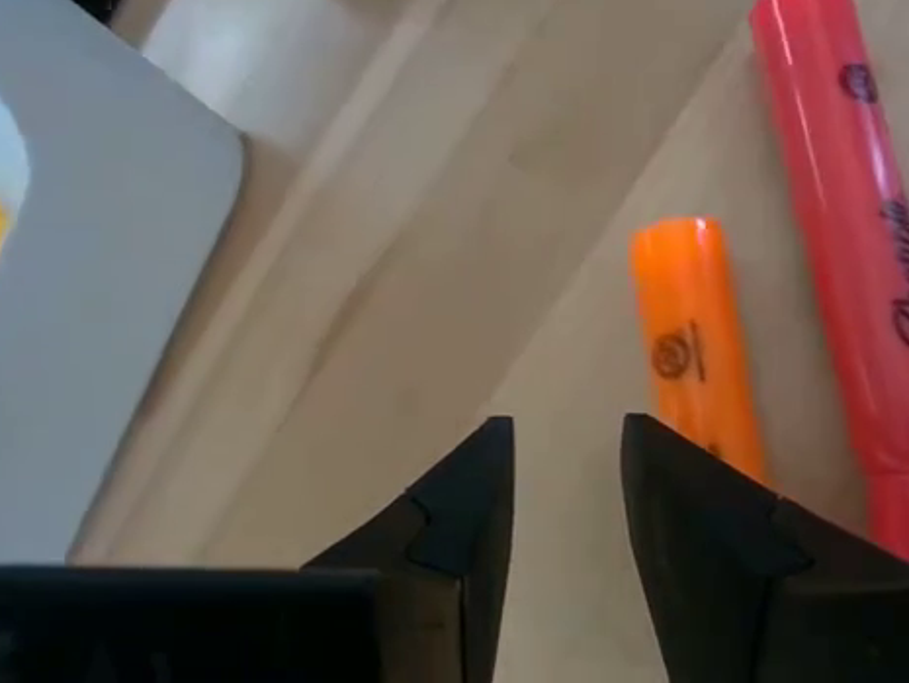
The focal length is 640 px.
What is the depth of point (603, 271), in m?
0.142
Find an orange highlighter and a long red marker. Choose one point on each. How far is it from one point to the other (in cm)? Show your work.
Orange highlighter: at (698, 351), depth ≈ 11.7 cm
Long red marker: at (868, 273), depth ≈ 10.6 cm
Offset across the image ≈ 2.9 cm
Depth offset = 11.7 − 10.6 = 1.1 cm
Total distance = √(offset across the image² + depth offset²) = √(2.9² + 1.1²) = 3.1 cm
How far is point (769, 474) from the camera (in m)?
0.120
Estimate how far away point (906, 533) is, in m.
0.100
